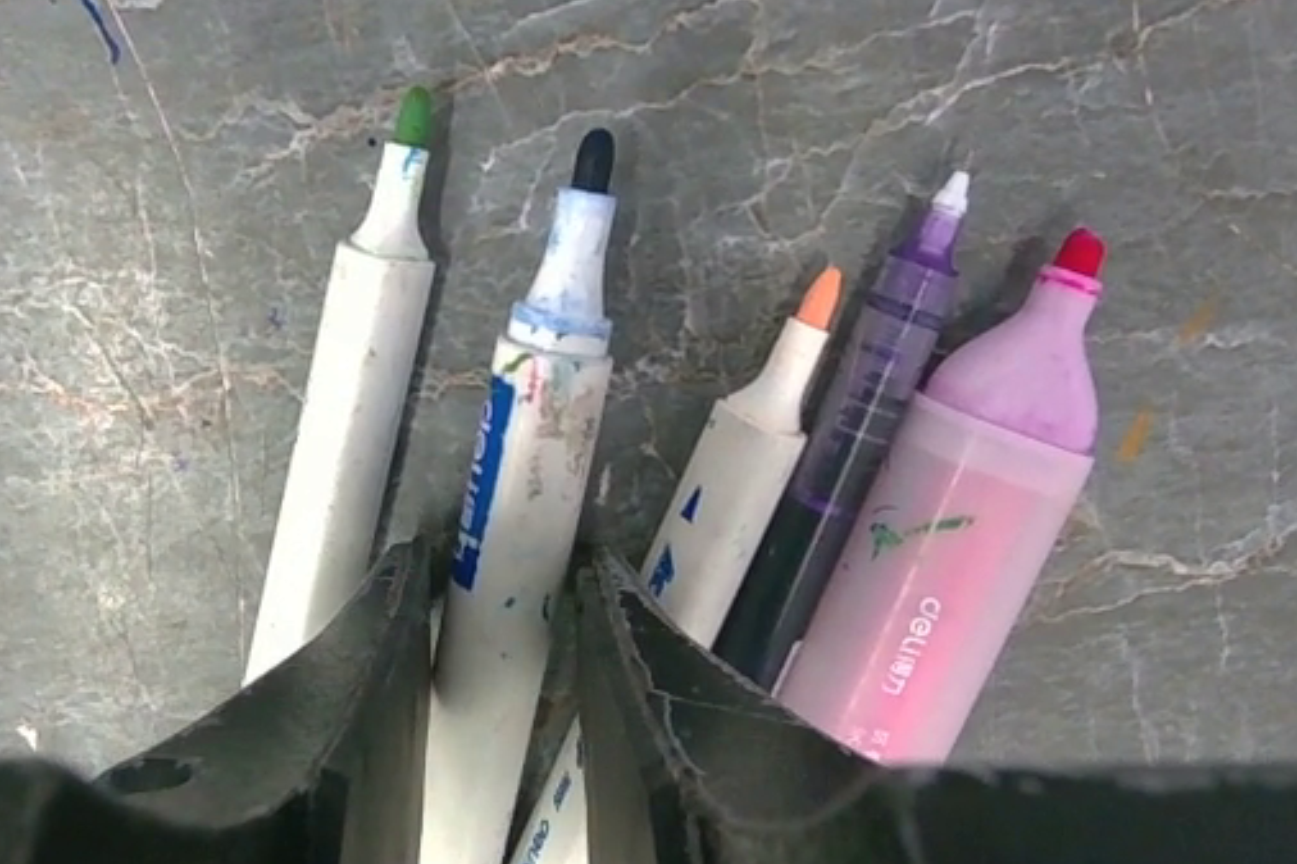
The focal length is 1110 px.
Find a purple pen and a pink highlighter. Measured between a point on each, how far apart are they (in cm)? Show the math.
Purple pen: at (918, 280), depth ≈ 13.7 cm
Pink highlighter: at (988, 467), depth ≈ 13.3 cm
Gap across the image ≈ 2.4 cm
Depth gap = 13.7 − 13.3 = 0.4 cm
Straight-line distance = √(gap across the image² + depth gap²) = √(2.4² + 0.4²) = 2.4 cm
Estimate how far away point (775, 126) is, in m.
0.138
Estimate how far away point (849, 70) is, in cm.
13.6
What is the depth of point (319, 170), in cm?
14.2
